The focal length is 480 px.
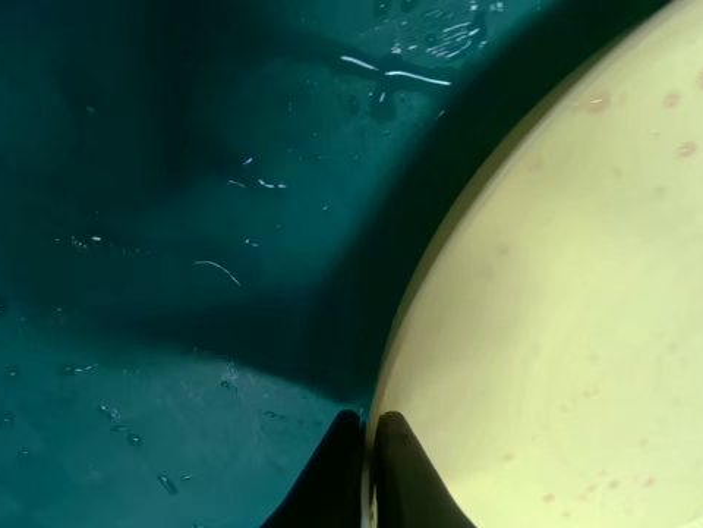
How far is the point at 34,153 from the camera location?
7.3cm

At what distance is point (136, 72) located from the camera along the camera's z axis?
0.071 meters

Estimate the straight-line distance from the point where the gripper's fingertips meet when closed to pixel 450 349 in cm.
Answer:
2.5

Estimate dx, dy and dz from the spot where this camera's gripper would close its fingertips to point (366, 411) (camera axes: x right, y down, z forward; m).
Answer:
(0.001, -0.001, 0.011)

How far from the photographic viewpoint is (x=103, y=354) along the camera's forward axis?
0.088 meters

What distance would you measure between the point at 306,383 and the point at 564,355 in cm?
5.9

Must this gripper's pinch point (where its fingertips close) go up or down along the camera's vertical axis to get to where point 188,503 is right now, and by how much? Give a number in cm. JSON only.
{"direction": "down", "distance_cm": 2.0}

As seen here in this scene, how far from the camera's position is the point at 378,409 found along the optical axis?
103mm

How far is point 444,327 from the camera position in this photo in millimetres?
97

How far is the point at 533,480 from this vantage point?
0.123 m

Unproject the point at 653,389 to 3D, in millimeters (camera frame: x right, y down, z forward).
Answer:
(78, 32, 119)

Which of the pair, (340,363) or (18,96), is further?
(340,363)

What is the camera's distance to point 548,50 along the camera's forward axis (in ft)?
0.267

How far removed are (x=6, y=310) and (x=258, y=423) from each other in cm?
5.0

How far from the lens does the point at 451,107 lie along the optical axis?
8.3 cm

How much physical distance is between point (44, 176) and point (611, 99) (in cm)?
9.8

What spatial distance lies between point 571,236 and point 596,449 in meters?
0.066

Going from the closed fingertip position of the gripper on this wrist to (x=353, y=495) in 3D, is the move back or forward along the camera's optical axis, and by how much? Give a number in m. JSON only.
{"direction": "back", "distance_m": 0.026}

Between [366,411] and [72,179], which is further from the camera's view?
[366,411]

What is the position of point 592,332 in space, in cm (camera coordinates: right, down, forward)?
(5.5, 1.6, 10.6)

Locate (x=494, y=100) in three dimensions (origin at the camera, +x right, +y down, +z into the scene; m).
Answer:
(0.025, -0.029, 0.083)

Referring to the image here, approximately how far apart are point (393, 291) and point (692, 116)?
69mm

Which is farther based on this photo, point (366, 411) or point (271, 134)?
point (366, 411)

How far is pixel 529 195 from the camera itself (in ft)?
0.294

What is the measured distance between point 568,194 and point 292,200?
53mm
